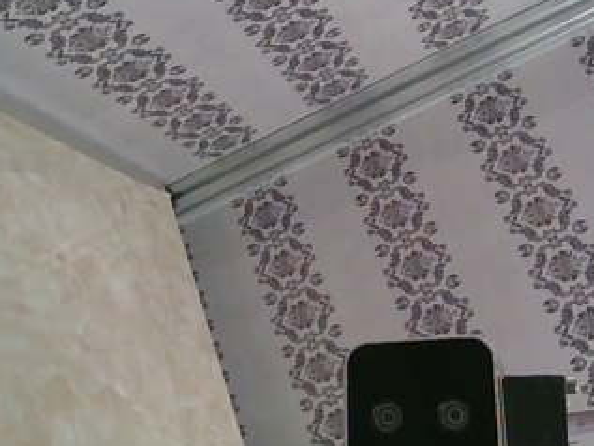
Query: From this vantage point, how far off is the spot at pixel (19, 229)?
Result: Looking through the camera, the spot at pixel (19, 229) is about 51.6 cm away.
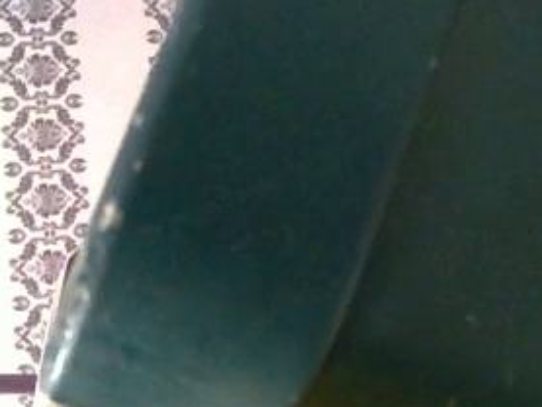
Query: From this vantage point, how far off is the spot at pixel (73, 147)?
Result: Looking through the camera, the spot at pixel (73, 147) is about 72.4 cm away.
